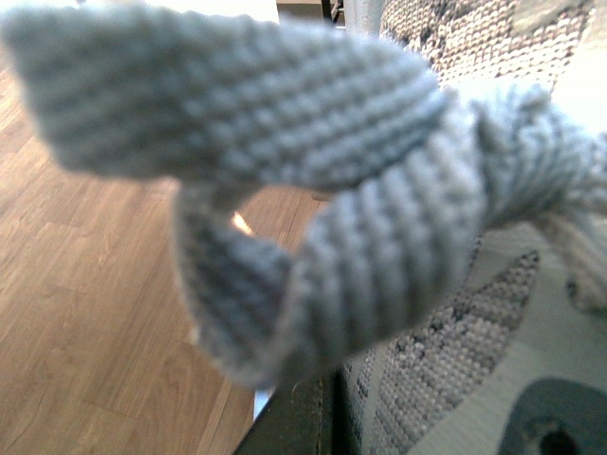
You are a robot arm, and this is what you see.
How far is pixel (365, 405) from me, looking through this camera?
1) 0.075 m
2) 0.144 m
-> 1)
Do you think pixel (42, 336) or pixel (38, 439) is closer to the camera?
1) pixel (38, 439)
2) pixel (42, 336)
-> 1)
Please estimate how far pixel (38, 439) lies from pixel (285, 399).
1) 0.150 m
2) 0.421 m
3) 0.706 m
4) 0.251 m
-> 3)
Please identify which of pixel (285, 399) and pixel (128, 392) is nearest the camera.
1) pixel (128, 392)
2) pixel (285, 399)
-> 2)
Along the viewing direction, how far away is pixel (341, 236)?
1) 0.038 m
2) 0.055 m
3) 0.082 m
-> 2)
